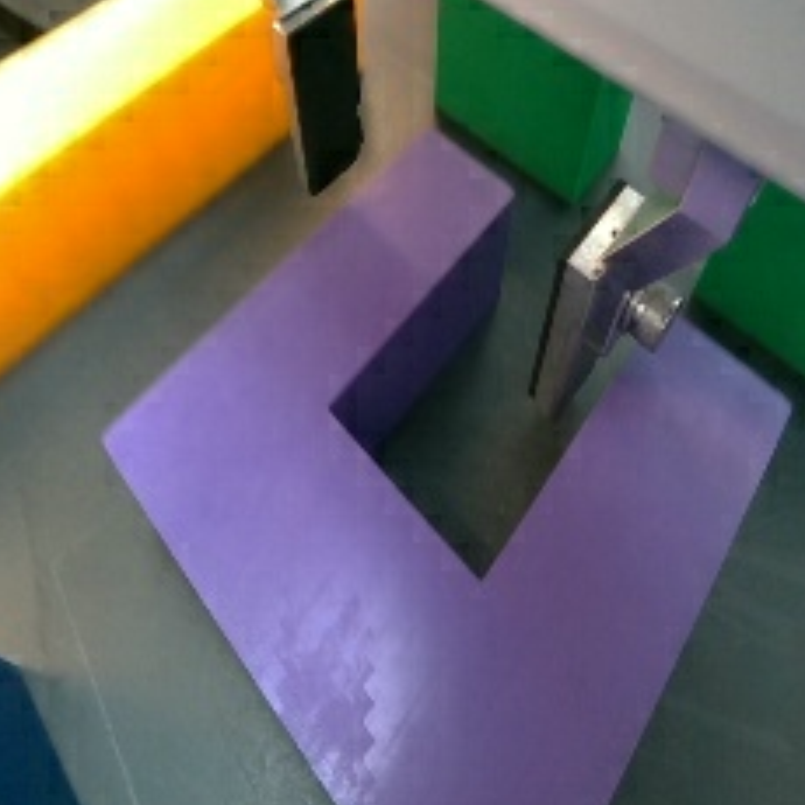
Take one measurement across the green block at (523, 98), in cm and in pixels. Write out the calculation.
True span ≈ 6.6 cm
Edges: (437, 44), (614, 156)
Apparent span = √((614 − 437)² + (156 − 44)²) = 209 px
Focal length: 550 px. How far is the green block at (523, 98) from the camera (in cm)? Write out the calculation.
Depth = focal length × true span ÷ apparent span = 550 × 6.6 ÷ 209 = 17.4 cm
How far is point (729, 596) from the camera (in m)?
0.12
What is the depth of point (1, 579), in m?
0.13
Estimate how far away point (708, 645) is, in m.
0.12
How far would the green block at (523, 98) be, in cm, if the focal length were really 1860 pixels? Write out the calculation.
Depth = focal length × true span ÷ apparent span = 1860 × 6.6 ÷ 209 = 58.7 cm
